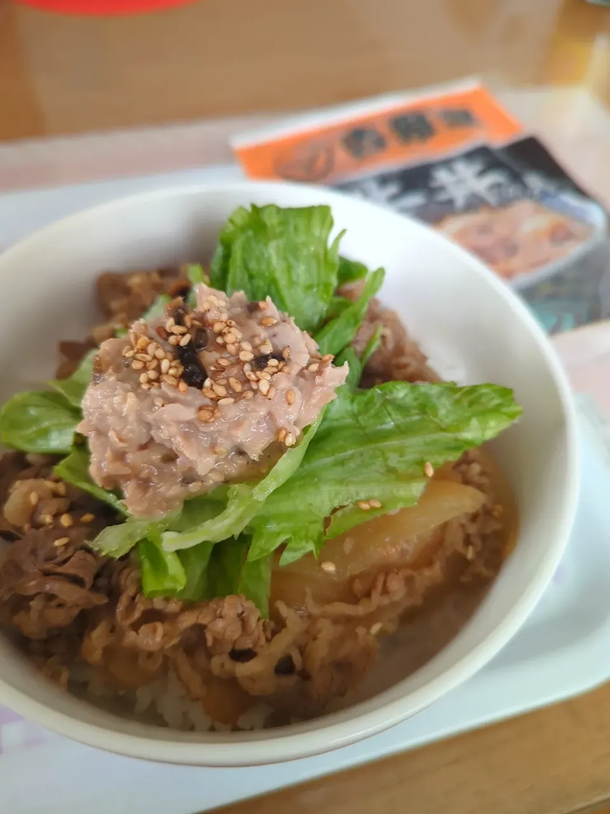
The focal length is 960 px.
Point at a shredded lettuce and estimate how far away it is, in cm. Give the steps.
Pixel: (376, 458)
Endpoints: (249, 552), (500, 386)
Apparent size = sqrt((500 - 249)^2 + (552 - 386)^2) = 301 px
Real size ≈ 7.0 cm
Distance = focal length * real size / apparent size = 960 * 7.0 / 301 = 22.3 cm
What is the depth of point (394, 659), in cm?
22.1
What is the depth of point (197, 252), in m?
0.278
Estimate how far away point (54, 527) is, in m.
0.213
